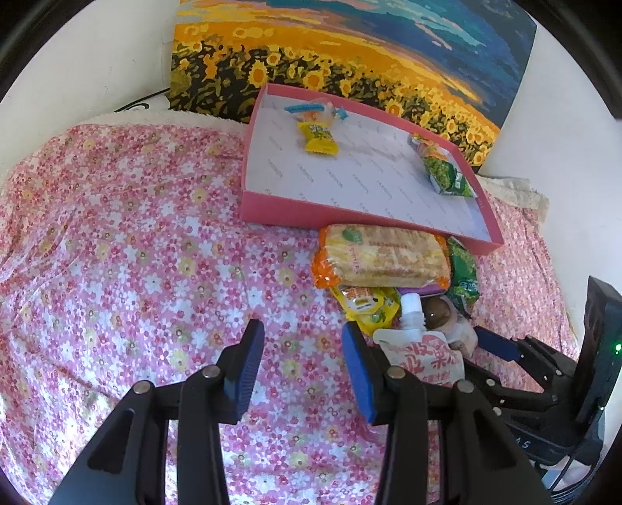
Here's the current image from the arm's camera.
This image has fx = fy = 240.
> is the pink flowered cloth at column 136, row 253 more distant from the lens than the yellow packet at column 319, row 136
No
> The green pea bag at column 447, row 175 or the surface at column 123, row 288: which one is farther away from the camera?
The green pea bag at column 447, row 175
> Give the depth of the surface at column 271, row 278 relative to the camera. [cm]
15.5 cm
